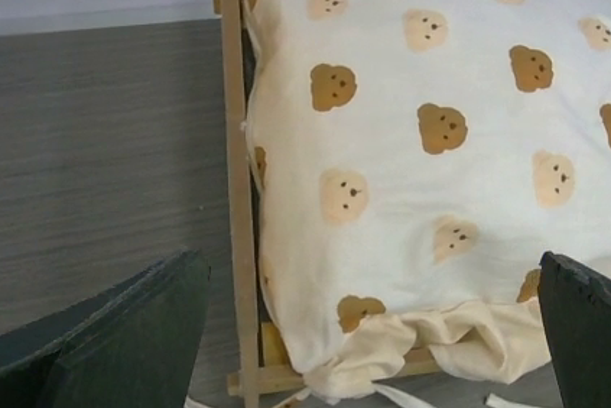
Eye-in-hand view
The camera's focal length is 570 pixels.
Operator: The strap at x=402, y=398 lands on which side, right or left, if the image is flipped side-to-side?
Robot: Left
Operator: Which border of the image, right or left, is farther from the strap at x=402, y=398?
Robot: Left
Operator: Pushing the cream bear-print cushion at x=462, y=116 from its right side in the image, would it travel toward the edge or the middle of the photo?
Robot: The middle
